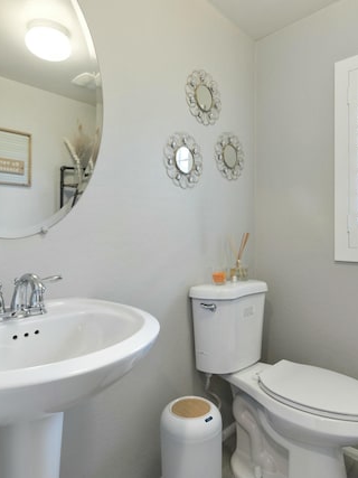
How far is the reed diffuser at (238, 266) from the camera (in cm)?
170.7
